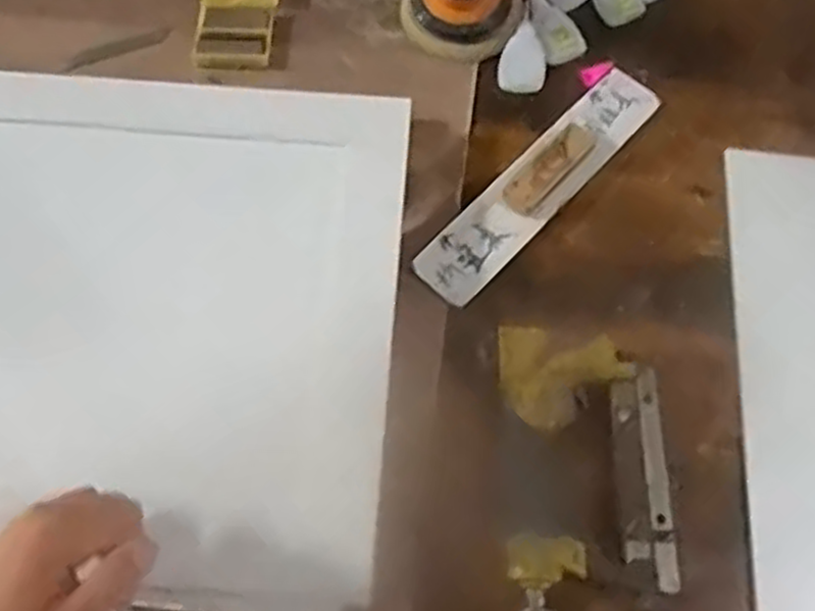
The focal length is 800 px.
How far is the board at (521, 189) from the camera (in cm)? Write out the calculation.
Endpoints: (433, 291), (642, 83)
True size ≈ 25.6 cm
Size in pixels = √((642 - 433)² + (291 - 83)²) = 295 px
Depth = focal length × true size / size in pixels = 800 × 25.6 / 295 = 69.4 cm
